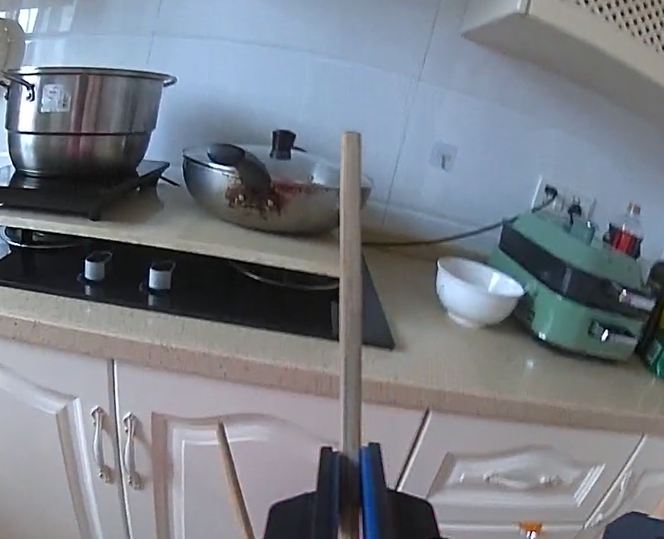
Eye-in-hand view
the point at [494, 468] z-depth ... 622 millimeters
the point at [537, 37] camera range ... 752 millimeters
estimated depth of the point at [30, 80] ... 570 millimeters
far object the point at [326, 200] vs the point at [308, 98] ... the point at [308, 98]
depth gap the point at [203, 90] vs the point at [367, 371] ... 407 millimeters
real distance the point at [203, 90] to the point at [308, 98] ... 231 millimeters
